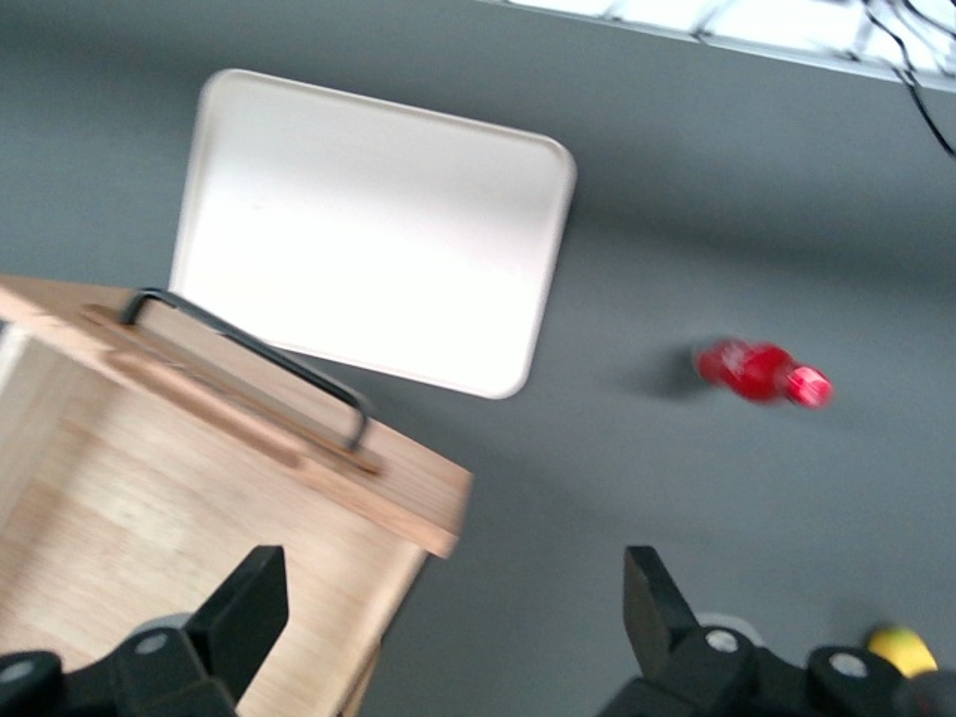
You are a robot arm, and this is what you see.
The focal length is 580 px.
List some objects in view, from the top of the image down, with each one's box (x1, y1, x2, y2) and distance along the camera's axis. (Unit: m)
white tray: [170, 70, 575, 397], 0.602 m
wooden drawer box: [0, 276, 471, 717], 0.414 m
red bottle: [695, 339, 832, 408], 0.473 m
yellow object: [866, 626, 938, 678], 0.600 m

